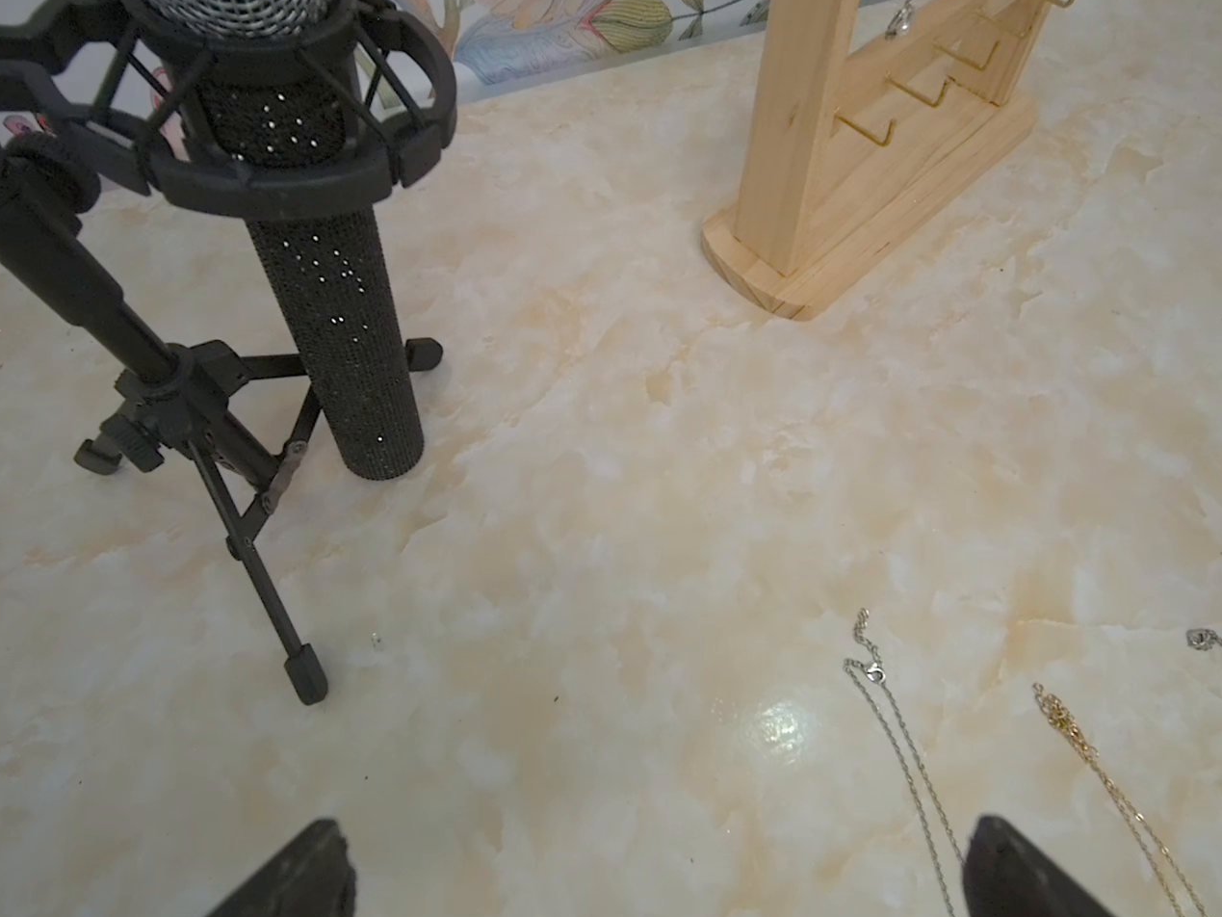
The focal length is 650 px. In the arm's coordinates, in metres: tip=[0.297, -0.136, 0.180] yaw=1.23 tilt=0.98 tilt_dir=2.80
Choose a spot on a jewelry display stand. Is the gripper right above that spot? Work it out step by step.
Jewelry display stand: pixel (800, 238)
Going straight down, the gripper lands at: (661, 869)
Gap right in the picture ≈ 0.075 m
Gap up in the picture ≈ 0.271 m
Picture right, in the arm's axes = (cos(yaw), sin(yaw)) = (cos(1.23), sin(1.23)) = (0.334, 0.942)
Picture up, in the arm's axes = (-sin(yaw), cos(yaw)) = (-0.942, 0.334)
Move = gap right × picture right + gap up × picture up = 0.075 × (0.334, 0.942) + 0.271 × (-0.942, 0.334) = (-0.230, 0.161) m
Goal = tip + move = (0.297, -0.136) + (-0.230, 0.161) = (0.067, 0.025) m
Distance to move = √((-0.230)² + 0.161²) = 0.281 m
Lined up (within 0.02 m)? 0.281 ≥ 0.02, so no
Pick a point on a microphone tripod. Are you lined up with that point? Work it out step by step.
Microphone tripod: pixel (5, 214)
Going straight down, the gripper lands at: (661, 869)
Gap right in the picture ≈ -0.172 m
Gap up in the picture ≈ 0.142 m
Picture right, in the arm's axes = (cos(yaw), sin(yaw)) = (cos(1.23), sin(1.23)) = (0.334, 0.942)
Picture up, in the arm's axes = (-sin(yaw), cos(yaw)) = (-0.942, 0.334)
Move = gap right × picture right + gap up × picture up = -0.172 × (0.334, 0.942) + 0.142 × (-0.942, 0.334) = (-0.191, -0.115) m
Goal = tip + move = (0.297, -0.136) + (-0.191, -0.115) = (0.106, -0.251) m
Distance to move = √((-0.191)² + (-0.115)²) = 0.223 m
Lined up (within 0.02 m)? 0.223 ≥ 0.02, so no
